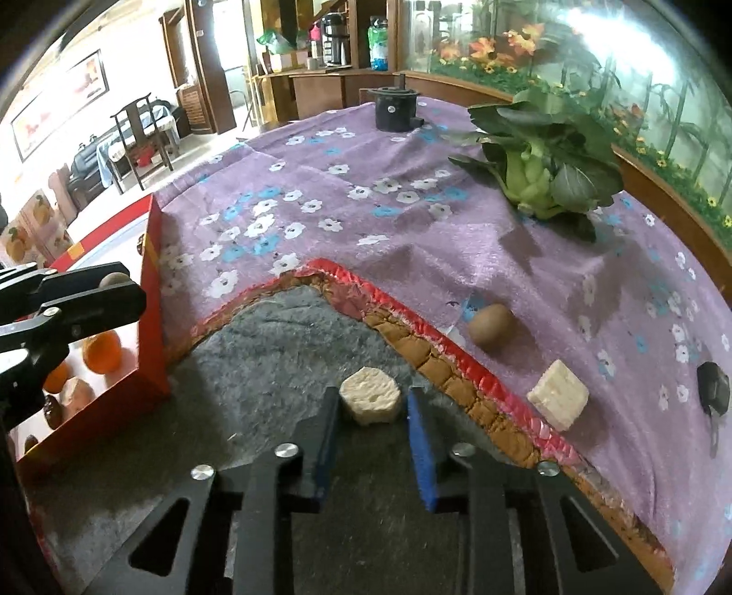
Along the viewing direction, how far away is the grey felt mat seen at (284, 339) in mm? 147
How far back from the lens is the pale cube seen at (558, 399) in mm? 110
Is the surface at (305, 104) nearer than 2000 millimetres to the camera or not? yes
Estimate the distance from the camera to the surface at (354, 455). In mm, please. 115
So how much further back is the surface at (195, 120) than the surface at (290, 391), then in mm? 2471
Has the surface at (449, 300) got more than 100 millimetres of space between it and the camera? yes
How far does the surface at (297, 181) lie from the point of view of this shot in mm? 254
